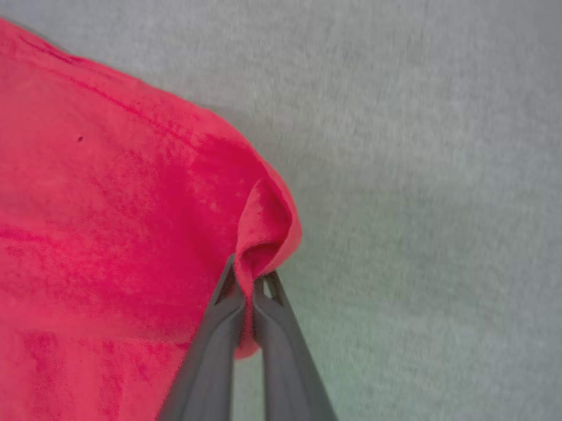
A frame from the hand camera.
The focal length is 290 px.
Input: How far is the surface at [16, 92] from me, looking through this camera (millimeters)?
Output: 129
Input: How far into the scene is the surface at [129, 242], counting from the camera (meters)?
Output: 0.125
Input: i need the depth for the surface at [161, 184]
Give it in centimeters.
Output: 13.1
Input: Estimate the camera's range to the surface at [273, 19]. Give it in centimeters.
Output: 15.3
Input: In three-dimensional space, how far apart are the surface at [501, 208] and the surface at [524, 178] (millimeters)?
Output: 21
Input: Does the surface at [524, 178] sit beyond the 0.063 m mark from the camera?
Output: yes
